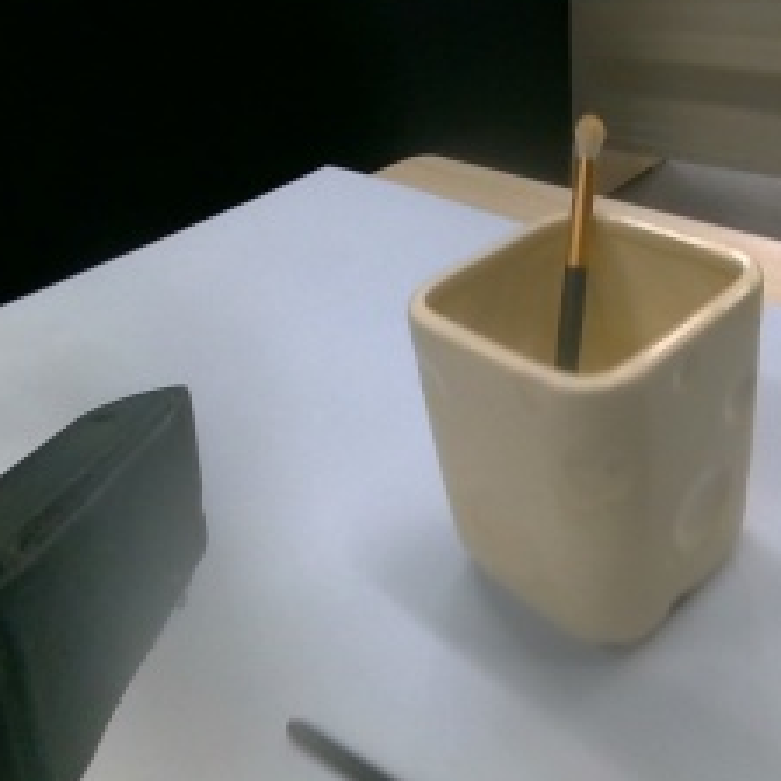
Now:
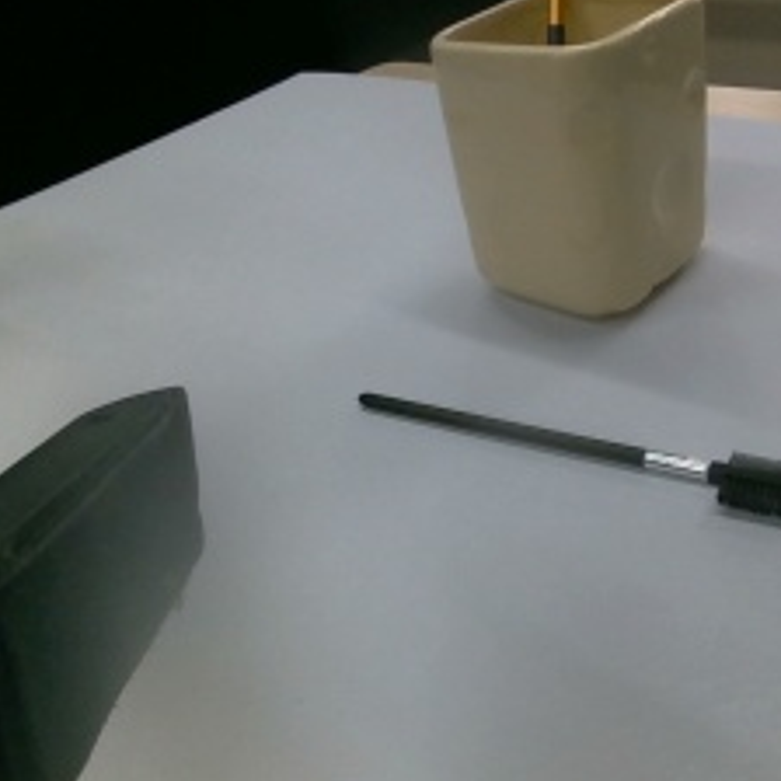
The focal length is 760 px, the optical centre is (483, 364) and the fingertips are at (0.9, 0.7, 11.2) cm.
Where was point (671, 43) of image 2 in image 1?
[709, 360]
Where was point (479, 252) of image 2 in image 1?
[461, 528]
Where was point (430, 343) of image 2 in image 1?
[390, 639]
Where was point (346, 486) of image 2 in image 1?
out of view
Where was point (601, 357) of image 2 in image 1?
[597, 701]
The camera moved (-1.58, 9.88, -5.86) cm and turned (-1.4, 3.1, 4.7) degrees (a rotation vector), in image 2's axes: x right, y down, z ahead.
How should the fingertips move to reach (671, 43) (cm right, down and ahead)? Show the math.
Match in image 1: (709, 360)
Lens distortion: small
With the camera's turn undone = (709, 360) rotated by (1.4, -3.1, -4.7) degrees = (663, 325)
Disparity in y = 325 − 43 = 282 px
Pixels from centre = 325 − 364 = -39 px
Depth = (focal length × move down − pixels from centre × move ahead) ÷ disparity = (760 × 9.88 − (-39) × (-5.86)) ÷ 282 = (7508.8 − 228.54) ÷ 282 = 7280.26 ÷ 282 = 25.8 cm
Right of the camera = (x − centre x) × depth ÷ focal length = (671 − 483) × 25.8 ÷ 760 = 6.4 cm
Down from the camera = (y − centre y) × depth ÷ focal length = (43 − 364) × 25.8 ÷ 760 = -10.9 cm
From the fingertips = (right, down, depth) − fingertips = (6.4, -10.9, 25.8) − (0.9, 0.7, 11.2) = (5.5, -11.6, 14.6) cm
Would the fingertips close on that exact spot? no
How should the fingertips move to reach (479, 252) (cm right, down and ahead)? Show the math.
Match in image 1: (461, 528)
Lens distortion: small
With the camera's turn undone = (461, 528) rotated by (1.4, -3.1, -4.7) degrees = (433, 512)
Disparity in y = 512 − 252 = 260 px
Pixels from centre = 512 − 364 = 148 px
Depth = (focal length × move down − pixels from centre × move ahead) ÷ disparity = (760 × 9.88 − 148 × (-5.86)) ÷ 260 = (7508.8 − (-867.28)) ÷ 260 = 8376.08 ÷ 260 = 32.2 cm
Right of the camera = (x − centre x) × depth ÷ focal length = (479 − 483) × 32.2 ÷ 760 = -0.2 cm
Down from the camera = (y − centre y) × depth ÷ focal length = (252 − 364) × 32.2 ÷ 760 = -4.7 cm
From the fingertips = (right, down, depth) − fingertips = (-0.2, -4.7, 32.2) − (0.9, 0.7, 11.2) = (-1.1, -5.4, 21.0) cm
Would the fingertips close on that exact spot? no
